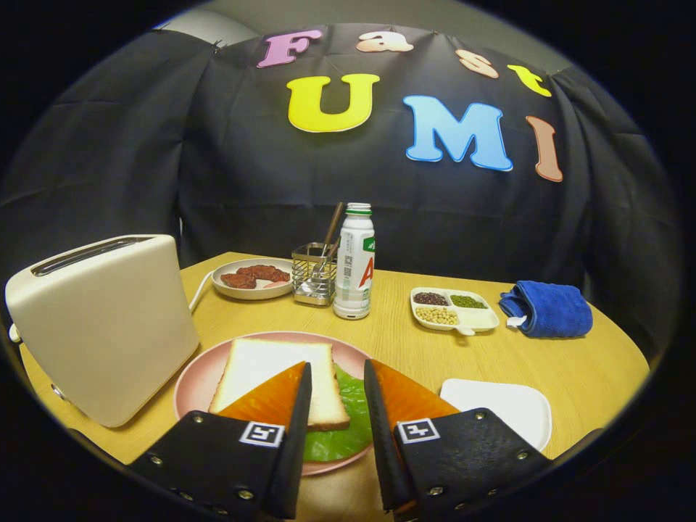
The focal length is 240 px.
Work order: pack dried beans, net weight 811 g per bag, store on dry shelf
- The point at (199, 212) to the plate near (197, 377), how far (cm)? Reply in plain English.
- Straight-line distance, the point at (199, 212) to the plate near (197, 377): 81.0 cm.
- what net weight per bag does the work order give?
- 811 g
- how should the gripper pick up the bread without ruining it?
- Grip lightly so it doesn't squash
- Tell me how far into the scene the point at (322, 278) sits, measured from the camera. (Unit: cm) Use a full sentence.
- The z-distance from the camera to the point at (322, 278) is 41.7 cm.
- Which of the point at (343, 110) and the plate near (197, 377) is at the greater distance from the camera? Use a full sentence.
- Measured from the camera, the farther of the point at (343, 110) and the plate near (197, 377) is the point at (343, 110).
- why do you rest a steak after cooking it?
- So it keeps its juices when cut
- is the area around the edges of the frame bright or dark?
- Dark, black vignette at the corners
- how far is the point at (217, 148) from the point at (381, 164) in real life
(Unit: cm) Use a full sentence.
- The Euclidean distance from the point at (381, 164) to the point at (217, 148) measures 60.0 cm.
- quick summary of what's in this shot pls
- A gripper with orange-tipped fingers reaches over a wooden table set with a toaster, bread on a pink plate, a bottle, small dishes of food and a blue towel, with colourful letters on a black cloth behind.
